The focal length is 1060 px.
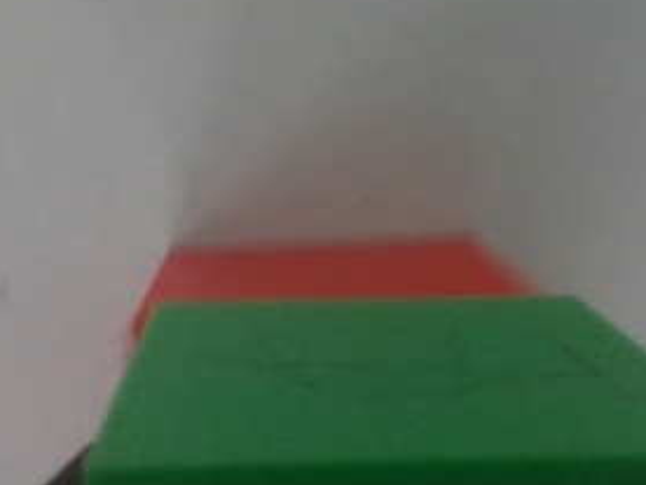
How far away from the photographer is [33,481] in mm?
178

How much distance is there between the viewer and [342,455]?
8.6 cm

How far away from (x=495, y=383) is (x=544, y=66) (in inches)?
3.02

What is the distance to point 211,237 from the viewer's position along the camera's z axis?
6.73 inches

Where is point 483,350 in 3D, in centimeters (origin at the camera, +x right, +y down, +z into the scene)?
(1.9, 1.3, 12.4)

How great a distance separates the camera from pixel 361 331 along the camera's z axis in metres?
0.132

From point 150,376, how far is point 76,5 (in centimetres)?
7.0

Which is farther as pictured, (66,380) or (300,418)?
(66,380)

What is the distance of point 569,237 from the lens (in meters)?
0.175

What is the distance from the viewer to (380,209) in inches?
6.76

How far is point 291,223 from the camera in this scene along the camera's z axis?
6.73 inches

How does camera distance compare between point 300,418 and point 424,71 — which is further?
point 424,71

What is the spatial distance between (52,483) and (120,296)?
69 mm

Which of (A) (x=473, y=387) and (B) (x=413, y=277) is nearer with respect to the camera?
(A) (x=473, y=387)

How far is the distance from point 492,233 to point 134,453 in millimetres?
96

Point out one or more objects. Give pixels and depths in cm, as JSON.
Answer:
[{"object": "green cube", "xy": [420, 460], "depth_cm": 8.5}]

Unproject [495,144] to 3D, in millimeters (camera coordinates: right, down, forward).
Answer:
(28, -16, 172)

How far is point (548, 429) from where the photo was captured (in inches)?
3.72
